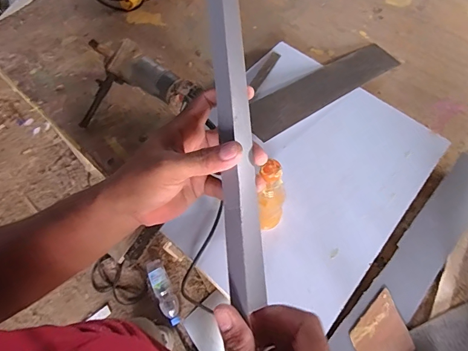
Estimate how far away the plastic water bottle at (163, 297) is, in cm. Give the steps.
Endpoints: (150, 262), (177, 325)
True size ≈ 25.6 cm
Apparent size = √((177 - 150)² + (325 - 262)²) = 69 px
Focal length ≈ 370 px
Distance = focal length · true size / apparent size = 370 · 25.6 / 69 = 137.3 cm
